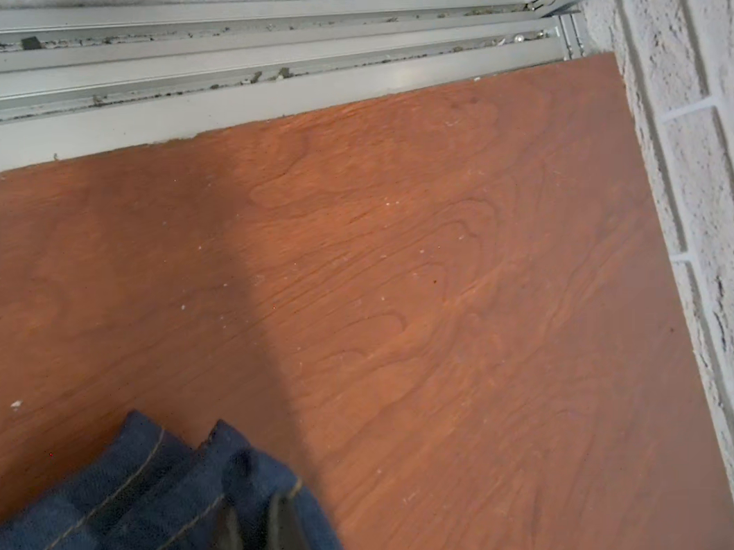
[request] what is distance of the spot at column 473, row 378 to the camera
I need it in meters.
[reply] Estimated at 0.315 meters.
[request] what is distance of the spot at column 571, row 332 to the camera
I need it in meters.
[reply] Estimated at 0.414 meters.
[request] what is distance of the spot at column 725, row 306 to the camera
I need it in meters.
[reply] Estimated at 0.592 meters.
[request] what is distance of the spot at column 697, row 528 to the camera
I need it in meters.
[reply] Estimated at 0.558 meters.
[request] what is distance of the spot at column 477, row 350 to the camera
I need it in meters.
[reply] Estimated at 0.321 meters.
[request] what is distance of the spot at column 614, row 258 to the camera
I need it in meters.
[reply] Estimated at 0.490 meters.
